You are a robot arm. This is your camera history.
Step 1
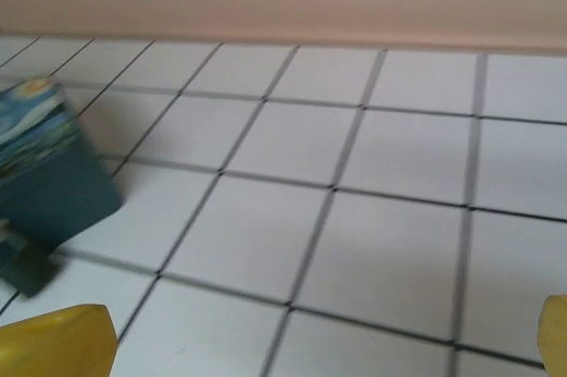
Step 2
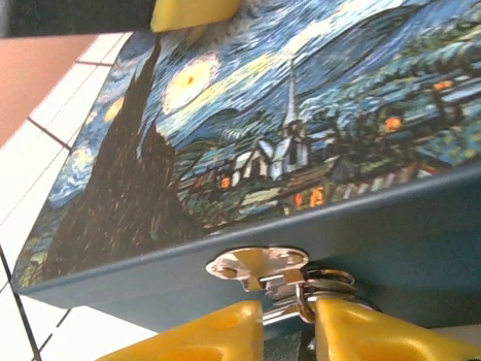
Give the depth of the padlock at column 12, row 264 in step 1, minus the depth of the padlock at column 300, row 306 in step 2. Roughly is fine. 21 cm
